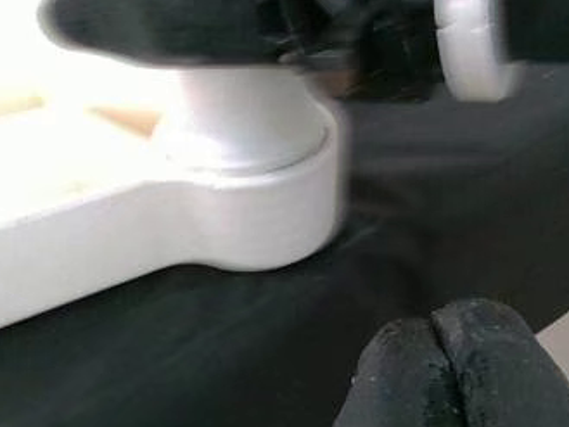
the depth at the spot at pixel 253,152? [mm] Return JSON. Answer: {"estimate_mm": 213}
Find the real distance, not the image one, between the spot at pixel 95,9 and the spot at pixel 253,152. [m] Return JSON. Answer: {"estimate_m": 0.06}
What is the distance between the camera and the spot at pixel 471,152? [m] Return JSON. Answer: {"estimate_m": 0.28}
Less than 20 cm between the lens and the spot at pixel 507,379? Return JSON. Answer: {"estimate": true}
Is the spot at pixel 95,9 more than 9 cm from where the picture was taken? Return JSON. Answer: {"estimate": true}
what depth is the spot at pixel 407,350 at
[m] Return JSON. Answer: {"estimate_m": 0.08}
